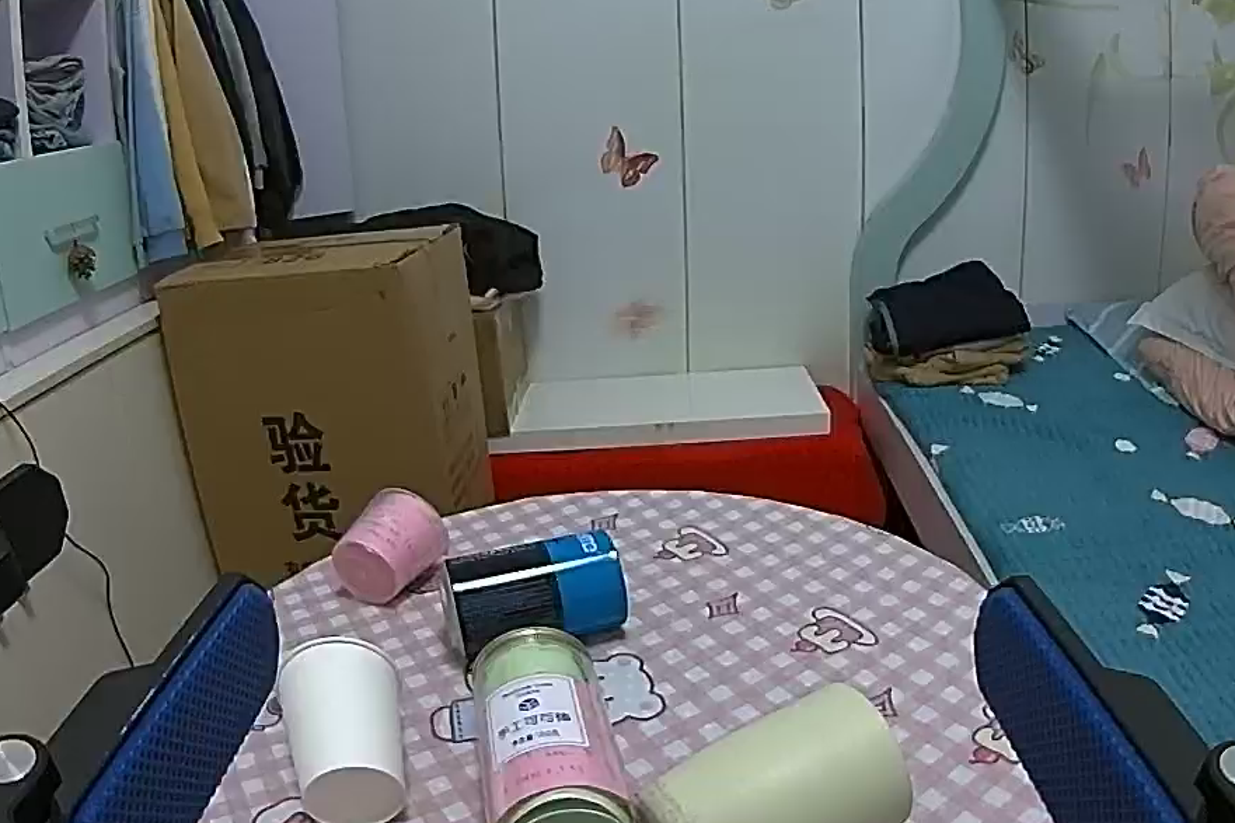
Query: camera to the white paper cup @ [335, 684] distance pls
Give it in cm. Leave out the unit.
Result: 41.0
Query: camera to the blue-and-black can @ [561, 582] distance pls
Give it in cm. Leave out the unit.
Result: 51.9
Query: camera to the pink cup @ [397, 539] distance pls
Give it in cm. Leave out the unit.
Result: 59.5
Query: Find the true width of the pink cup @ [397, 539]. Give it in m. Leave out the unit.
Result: 0.062
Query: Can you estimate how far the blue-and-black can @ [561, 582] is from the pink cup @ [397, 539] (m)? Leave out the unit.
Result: 0.145
